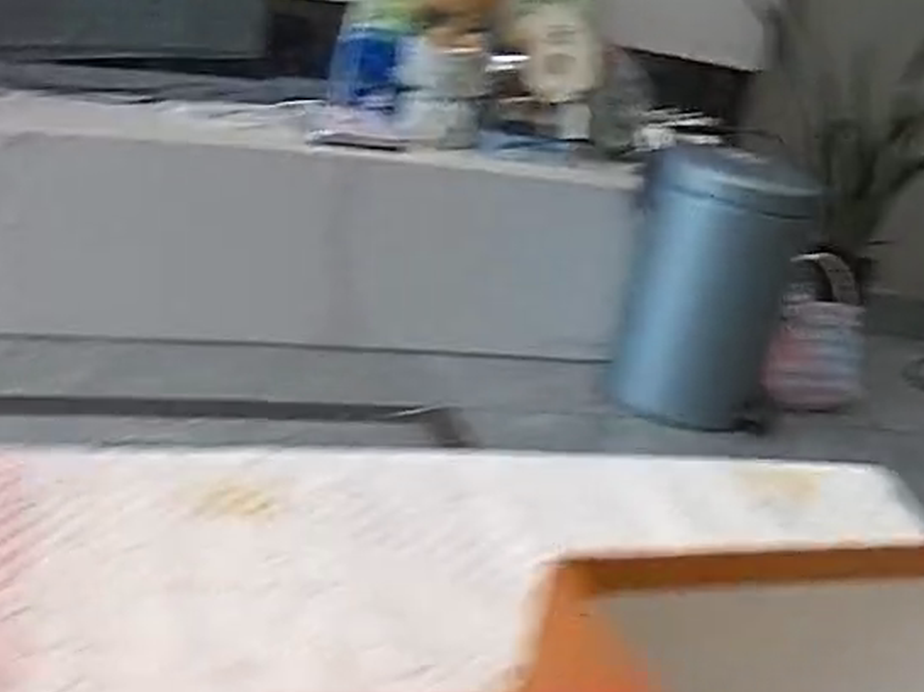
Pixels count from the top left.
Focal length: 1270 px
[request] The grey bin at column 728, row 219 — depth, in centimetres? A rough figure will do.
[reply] 176 cm
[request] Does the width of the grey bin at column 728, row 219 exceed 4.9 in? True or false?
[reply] true
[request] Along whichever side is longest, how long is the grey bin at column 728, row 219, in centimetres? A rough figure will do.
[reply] 42 cm
